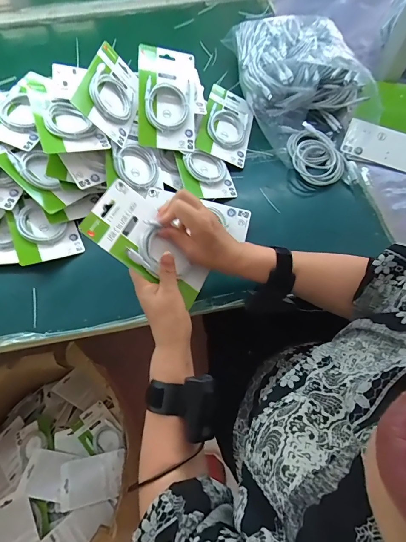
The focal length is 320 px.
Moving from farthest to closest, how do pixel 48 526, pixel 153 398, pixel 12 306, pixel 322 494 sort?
pixel 48 526 → pixel 12 306 → pixel 153 398 → pixel 322 494

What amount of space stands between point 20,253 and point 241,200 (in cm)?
38.7

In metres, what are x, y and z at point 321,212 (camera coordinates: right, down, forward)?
(0.213, -0.104, 0.569)

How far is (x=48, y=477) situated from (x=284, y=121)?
0.99 meters

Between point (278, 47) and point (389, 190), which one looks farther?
point (278, 47)

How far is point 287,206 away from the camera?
58.4 centimetres

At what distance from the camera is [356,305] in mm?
401

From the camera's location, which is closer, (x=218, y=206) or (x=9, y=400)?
(x=218, y=206)

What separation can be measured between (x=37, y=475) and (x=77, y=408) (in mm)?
189

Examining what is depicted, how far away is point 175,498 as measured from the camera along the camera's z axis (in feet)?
1.02

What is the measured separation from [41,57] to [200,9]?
48.8cm

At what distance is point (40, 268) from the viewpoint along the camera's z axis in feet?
1.74

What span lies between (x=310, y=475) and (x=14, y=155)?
2.001 feet

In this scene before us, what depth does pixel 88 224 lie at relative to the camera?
391 mm

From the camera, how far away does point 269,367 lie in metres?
0.53

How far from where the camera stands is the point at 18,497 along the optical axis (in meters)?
0.76

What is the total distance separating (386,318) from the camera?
0.973 ft

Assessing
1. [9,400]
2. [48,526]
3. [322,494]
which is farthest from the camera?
[9,400]

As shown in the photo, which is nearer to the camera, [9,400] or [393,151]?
[393,151]

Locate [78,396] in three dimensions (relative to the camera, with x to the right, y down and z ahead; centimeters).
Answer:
(-37.1, 37.4, 94.9)

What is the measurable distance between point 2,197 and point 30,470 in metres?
0.69

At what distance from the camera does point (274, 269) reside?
1.405 ft

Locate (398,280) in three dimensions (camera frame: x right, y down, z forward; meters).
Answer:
(0.236, 0.011, 0.383)
